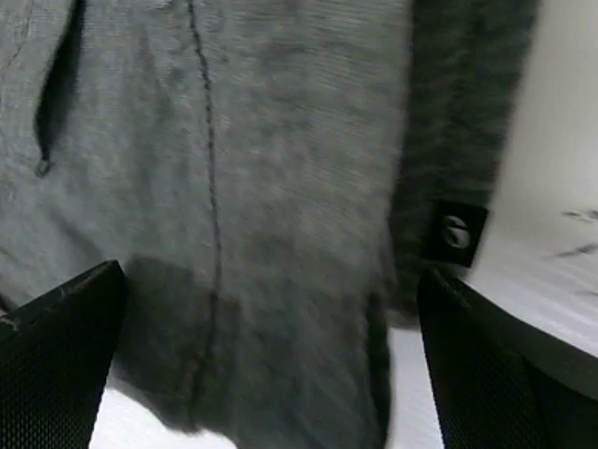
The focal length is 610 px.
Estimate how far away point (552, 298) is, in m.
0.18
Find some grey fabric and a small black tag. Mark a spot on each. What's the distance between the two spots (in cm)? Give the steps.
Grey fabric: pixel (74, 50), depth ≈ 17.8 cm
Small black tag: pixel (455, 233), depth ≈ 17.1 cm
Gap in the image plane ≈ 12.3 cm
Depth gap = 17.8 − 17.1 = 0.7 cm
Distance = √(gap in the image plane² + depth gap²) = √(12.3² + 0.7²) = 12.3 cm
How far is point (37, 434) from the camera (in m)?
0.10
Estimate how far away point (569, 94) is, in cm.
17.0
